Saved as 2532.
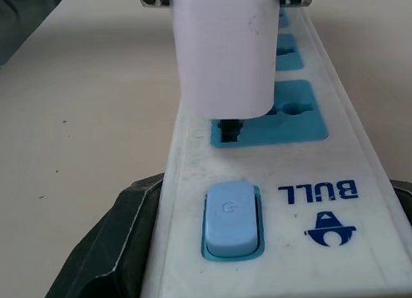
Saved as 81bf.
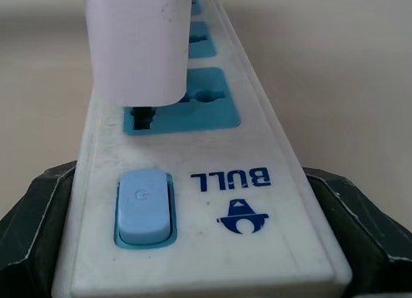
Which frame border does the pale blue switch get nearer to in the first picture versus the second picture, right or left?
right
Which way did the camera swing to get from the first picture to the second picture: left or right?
right
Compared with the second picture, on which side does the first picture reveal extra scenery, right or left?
left
